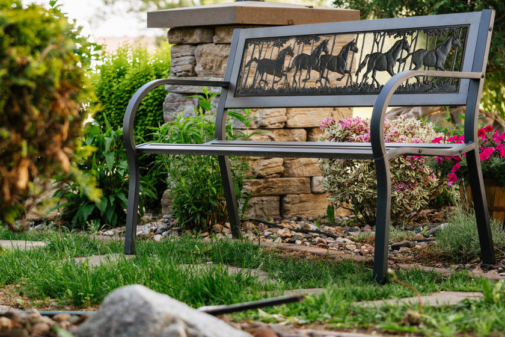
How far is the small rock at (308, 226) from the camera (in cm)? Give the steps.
Edges: (297, 226), (318, 228)
Physical span ≈ 13.7 cm
Span in the image = √((318 - 297)² + (228 - 226)²) = 21 px
Focal length ≈ 610 px
Depth = focal length · physical span / span in the image = 610 · 13.7 / 21 = 398.0 cm
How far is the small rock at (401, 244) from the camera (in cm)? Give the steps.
Edges: (390, 247), (411, 243)
Physical span ≈ 11.5 cm
Span in the image = √((411 - 390)² + (247 - 243)²) = 21 px
Depth = focal length · physical span / span in the image = 610 · 11.5 / 21 = 334.0 cm
